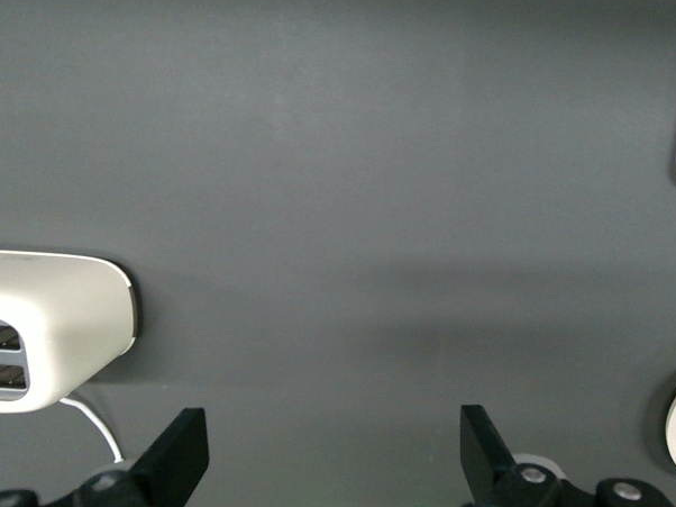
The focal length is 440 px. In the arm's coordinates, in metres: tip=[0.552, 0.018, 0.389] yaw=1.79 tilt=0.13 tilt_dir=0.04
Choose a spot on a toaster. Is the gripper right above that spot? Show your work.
Toaster: at (62, 329)
Where the gripper would land: (362, 250)
Gap right in the picture: about -0.291 m
Gap up in the picture: about -0.046 m
Picture right, in the arm's axes = (cos(yaw), sin(yaw)) = (cos(1.79), sin(1.79)) = (-0.217, 0.976)
Picture up, in the arm's axes = (-sin(yaw), cos(yaw)) = (-0.976, -0.217)
Move = gap right * picture right + gap up * picture up = -0.291 * (-0.217, 0.976) + (-0.046) * (-0.976, -0.217) = (0.108, -0.274) m
Target = tip + move = (0.552, 0.018) + (0.108, -0.274) = (0.660, -0.256) m
Distance to move = sqrt(0.108^2 + (-0.274)^2) = 0.295 m
Lined up (within 0.02 m)? 0.295 >= 0.02, so no
